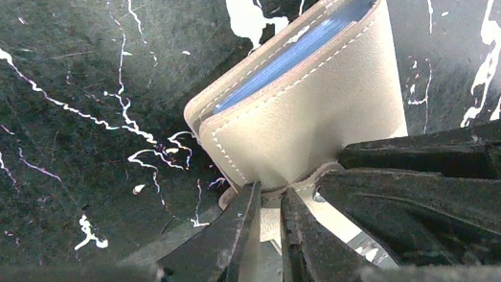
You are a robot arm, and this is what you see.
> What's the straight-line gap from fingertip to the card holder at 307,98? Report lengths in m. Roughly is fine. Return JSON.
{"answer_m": 0.04}
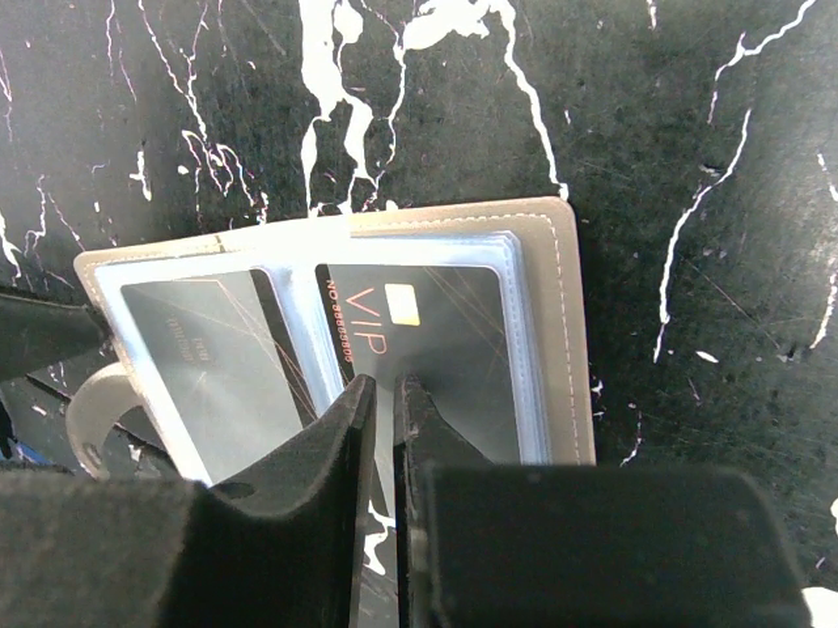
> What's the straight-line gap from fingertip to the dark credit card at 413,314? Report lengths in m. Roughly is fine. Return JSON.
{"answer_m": 0.02}
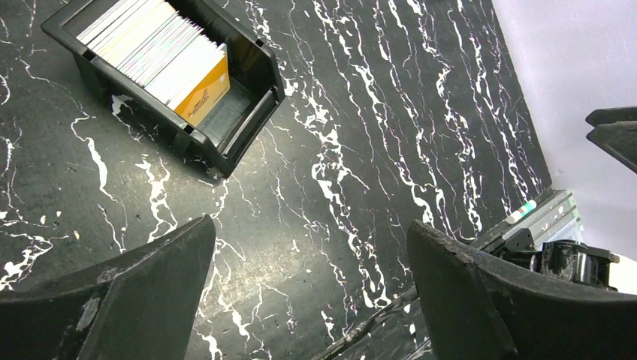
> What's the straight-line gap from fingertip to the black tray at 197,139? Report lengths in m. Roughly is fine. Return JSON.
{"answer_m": 0.17}
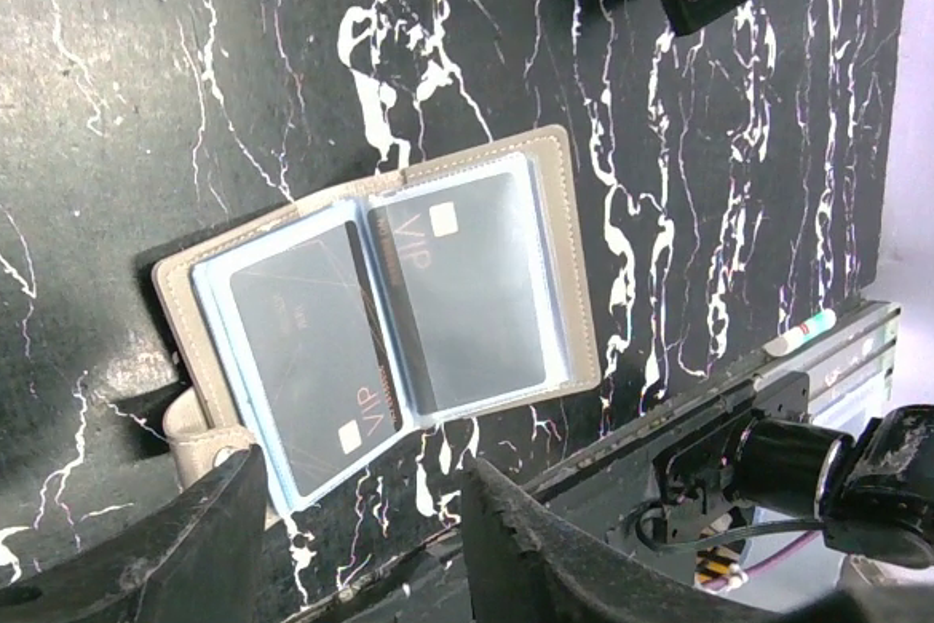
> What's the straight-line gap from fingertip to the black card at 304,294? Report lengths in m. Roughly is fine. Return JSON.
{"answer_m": 0.10}
